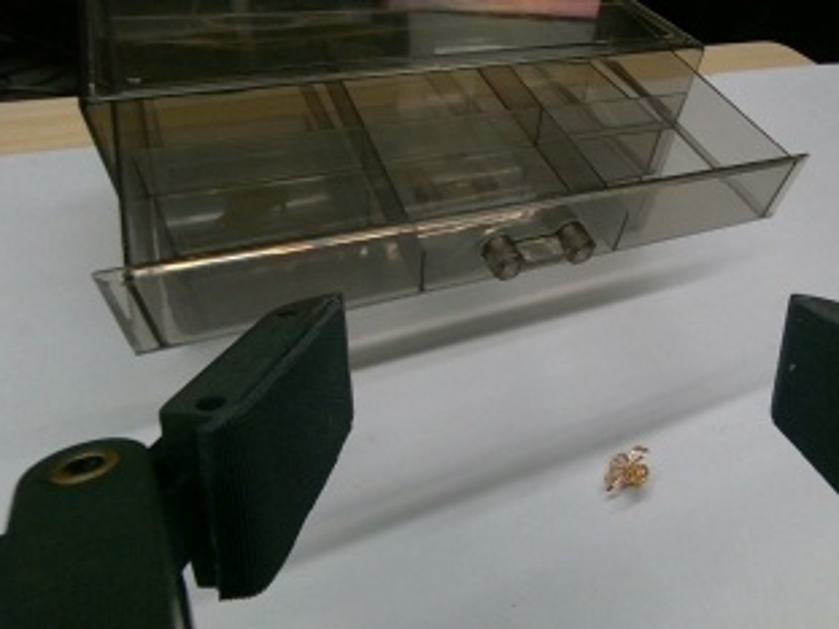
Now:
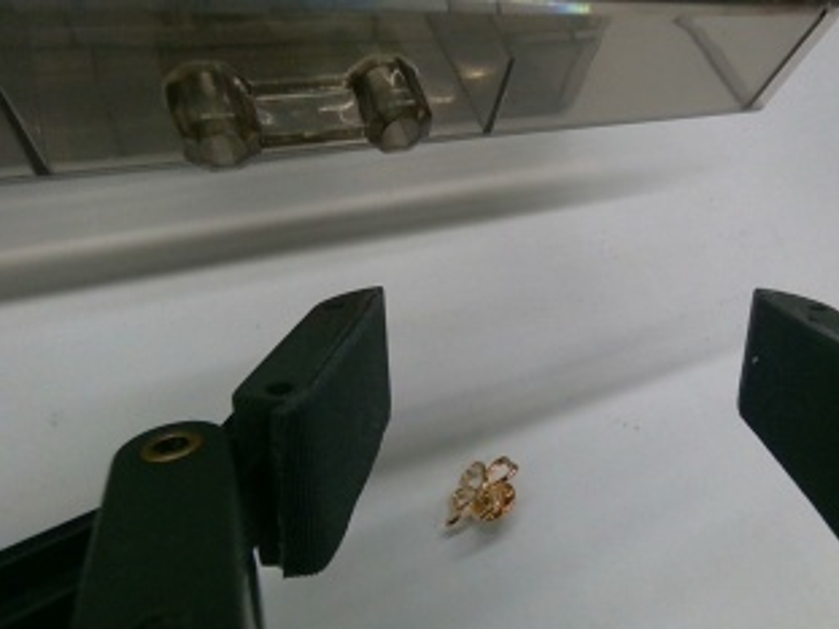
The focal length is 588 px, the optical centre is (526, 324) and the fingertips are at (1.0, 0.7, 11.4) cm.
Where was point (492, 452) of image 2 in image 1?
[630, 445]
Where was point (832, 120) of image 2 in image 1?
out of view
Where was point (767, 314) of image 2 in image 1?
[806, 319]
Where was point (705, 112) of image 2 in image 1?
[735, 222]
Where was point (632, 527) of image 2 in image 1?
[730, 492]
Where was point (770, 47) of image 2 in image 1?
[770, 181]
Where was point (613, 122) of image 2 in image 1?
[681, 235]
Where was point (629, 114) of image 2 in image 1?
[690, 229]
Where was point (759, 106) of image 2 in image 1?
[770, 214]
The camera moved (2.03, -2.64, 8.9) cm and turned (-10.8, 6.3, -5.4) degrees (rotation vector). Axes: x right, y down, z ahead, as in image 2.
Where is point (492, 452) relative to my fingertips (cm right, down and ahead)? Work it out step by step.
Same point in image 1: (630, 445)
Lens distortion: small
Corrected for the turn = (630, 445) rotated by (10.8, -6.3, 5.4) degrees = (556, 338)
Parallax in y = 338 - 452 = -114 px
Pixels from centre = 338 - 324 = 14 px
Depth = (focal length · move down - pixels from centre · move ahead) / parallax = (588 · (-2.64) - 14 · 8.9) / (-114) = (-1552.32 - 124.6) / (-114) = -1676.92 / (-114) = 14.7 cm
Right of the camera = (x - centre x) · depth / focal length = (492 - 526) · 14.7 / 588 = -0.8 cm
Down from the camera = (y - centre y) · depth / focal length = (452 - 324) · 14.7 / 588 = 3.2 cm
From the fingertips = (right, down, depth) - fingertips = (-0.8, 3.2, 14.7) - (1.0, 0.7, 11.4) = (-1.8, 2.5, 3.3) cm
Between the fingers? no
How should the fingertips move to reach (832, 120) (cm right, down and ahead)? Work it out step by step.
Same point in image 1: out of view, so can't triangulate
Depth ≈ 29.4 cm
Right of the camera = (x - centre x) · depth / focal length = (832 - 526) · 29.4 / 588 = 15.3 cm
Down from the camera = (y - centre y) · depth / focal length = (120 - 324) · 29.4 / 588 = -10.2 cm
From the fingertips = (right, down, depth) - fingertips = (15.3, -10.2, 29.4) - (1.0, 0.7, 11.4) = (14.3, -10.9, 18.0) cm
Between the fingers? no
